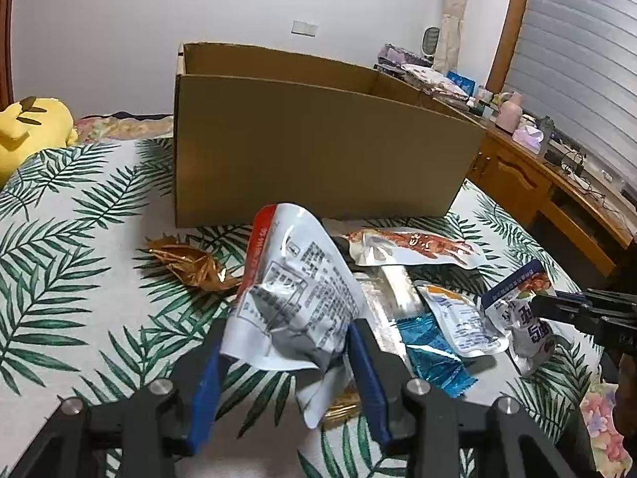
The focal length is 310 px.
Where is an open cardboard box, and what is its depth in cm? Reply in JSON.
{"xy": [316, 152], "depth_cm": 23.8}
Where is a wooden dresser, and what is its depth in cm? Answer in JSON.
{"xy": [551, 193], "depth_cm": 102.4}
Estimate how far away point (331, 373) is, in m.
0.118
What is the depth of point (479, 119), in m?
1.435
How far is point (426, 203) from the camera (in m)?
0.329
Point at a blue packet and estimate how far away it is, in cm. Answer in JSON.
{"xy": [434, 351], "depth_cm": 17.6}
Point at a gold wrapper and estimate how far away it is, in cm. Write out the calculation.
Position in the image: (194, 264)
Edges: (184, 284), (200, 248)
Size in pixels = √((200 − 184)² + (284 − 248)²) = 39 px
True size ≈ 2.6 cm
Depth = focal length × true size ÷ size in pixels = 310 × 2.6 ÷ 39 = 20.7 cm
